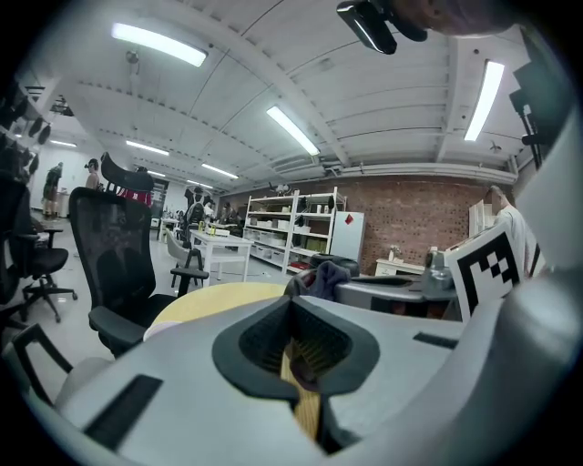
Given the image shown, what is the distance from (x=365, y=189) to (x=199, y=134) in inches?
164.70

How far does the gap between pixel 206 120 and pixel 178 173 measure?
3741mm

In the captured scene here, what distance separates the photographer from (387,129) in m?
1.78

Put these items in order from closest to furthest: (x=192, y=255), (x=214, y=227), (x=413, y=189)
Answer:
(x=192, y=255)
(x=214, y=227)
(x=413, y=189)

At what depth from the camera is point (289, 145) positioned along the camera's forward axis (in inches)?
114.86

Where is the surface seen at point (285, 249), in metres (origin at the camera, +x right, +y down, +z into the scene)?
(-0.094, 0.513, 3.358)

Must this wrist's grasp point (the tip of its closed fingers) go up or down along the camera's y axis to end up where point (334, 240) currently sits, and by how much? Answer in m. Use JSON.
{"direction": "down", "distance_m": 0.177}

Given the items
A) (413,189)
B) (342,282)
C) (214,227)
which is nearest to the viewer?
(342,282)

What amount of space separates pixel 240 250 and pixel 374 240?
11.662 feet

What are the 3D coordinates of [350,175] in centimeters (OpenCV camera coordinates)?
(142.4, -126.3, 295.9)

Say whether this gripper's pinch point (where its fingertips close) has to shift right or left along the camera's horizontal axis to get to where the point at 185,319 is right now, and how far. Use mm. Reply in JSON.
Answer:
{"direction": "left", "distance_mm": 253}

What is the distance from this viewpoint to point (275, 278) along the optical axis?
2.83 m

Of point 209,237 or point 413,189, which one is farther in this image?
point 413,189

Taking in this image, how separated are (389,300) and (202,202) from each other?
10.551 ft

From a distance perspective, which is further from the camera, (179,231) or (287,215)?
(287,215)

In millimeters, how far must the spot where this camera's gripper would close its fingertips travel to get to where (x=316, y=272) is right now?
79

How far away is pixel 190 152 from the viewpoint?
348.9 cm

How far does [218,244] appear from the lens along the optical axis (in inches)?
53.21

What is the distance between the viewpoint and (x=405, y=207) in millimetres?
2340

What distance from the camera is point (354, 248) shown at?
95.00 inches

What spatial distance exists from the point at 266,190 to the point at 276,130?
8.524 ft

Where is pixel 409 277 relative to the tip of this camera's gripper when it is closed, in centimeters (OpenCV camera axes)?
(14.3, 0.7, 2.6)

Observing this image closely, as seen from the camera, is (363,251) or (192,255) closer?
(192,255)

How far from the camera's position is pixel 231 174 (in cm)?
415.7

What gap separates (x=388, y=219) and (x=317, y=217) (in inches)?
61.66

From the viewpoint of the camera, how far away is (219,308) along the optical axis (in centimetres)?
33.6

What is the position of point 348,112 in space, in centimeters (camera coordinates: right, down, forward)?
(93.1, -184.4, 169.3)
